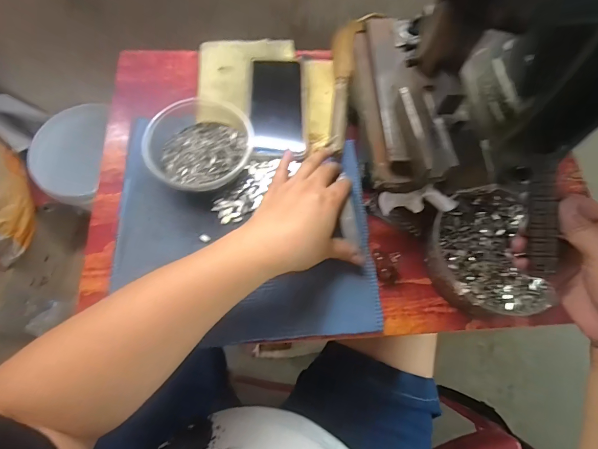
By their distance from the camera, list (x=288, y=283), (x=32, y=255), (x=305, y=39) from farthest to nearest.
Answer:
(x=32, y=255), (x=305, y=39), (x=288, y=283)

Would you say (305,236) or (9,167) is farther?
(9,167)

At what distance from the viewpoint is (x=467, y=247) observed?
0.352m

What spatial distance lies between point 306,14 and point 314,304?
1.706ft

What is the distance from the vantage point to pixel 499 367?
107.1 centimetres

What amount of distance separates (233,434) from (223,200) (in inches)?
10.16

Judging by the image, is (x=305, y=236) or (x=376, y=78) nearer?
(x=305, y=236)

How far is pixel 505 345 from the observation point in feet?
3.561

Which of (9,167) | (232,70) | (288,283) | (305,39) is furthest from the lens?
(9,167)

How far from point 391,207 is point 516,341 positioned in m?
1.001

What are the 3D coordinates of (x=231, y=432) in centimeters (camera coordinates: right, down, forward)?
(-7.4, 22.9, 37.0)

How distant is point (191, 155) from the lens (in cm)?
38.3

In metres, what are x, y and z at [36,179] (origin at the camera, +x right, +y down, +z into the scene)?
(-0.690, -0.117, 0.881)

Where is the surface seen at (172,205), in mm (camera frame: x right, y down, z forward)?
(-144, -22, 382)

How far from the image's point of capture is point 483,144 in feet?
1.172

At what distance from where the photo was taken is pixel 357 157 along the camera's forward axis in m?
0.423

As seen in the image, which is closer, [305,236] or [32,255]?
[305,236]

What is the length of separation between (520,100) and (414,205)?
14.1 cm

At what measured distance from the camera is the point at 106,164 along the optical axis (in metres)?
0.407

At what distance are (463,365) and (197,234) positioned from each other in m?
1.066

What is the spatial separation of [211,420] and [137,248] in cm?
21.2

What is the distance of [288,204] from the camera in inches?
11.86

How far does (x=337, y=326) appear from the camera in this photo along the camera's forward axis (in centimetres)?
34.5
